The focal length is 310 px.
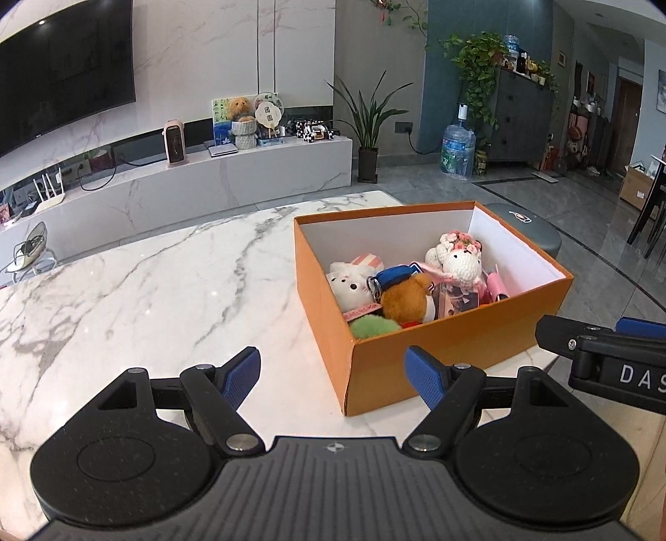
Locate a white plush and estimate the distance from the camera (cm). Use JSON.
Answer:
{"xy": [349, 286], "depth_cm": 35.6}

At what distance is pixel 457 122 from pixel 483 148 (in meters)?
0.338

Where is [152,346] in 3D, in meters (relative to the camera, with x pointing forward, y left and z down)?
(0.353, 0.240, 0.089)

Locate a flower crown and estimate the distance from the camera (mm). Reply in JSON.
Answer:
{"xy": [458, 243], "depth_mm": 420}

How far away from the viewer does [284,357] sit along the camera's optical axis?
355 millimetres

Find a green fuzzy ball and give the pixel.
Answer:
(372, 327)

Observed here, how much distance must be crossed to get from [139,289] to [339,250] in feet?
1.100

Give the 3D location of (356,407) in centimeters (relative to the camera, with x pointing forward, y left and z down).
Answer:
(28.3, -2.1, 12.6)

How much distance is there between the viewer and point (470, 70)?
6.256 feet

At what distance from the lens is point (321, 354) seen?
35.4 cm

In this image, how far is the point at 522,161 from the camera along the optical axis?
100.33 inches

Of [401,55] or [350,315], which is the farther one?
[401,55]

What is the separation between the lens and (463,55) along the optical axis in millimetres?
1799

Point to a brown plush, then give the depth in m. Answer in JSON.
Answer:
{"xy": [410, 300], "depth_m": 0.311}

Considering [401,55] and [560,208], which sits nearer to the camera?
[401,55]

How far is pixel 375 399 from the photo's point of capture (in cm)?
28.3

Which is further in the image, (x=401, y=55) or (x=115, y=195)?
(x=401, y=55)

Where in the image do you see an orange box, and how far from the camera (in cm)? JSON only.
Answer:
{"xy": [453, 345], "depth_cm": 27.0}

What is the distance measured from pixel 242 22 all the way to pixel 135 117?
2.631ft

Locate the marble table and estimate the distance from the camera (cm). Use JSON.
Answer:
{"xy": [145, 291], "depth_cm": 44.0}

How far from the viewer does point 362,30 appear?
156.9 centimetres

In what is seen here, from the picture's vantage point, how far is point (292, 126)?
1.762m

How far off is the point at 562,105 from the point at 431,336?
4709 millimetres
